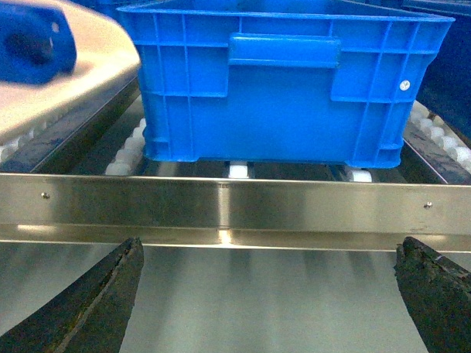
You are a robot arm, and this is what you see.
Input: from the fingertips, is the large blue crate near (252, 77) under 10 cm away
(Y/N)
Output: N
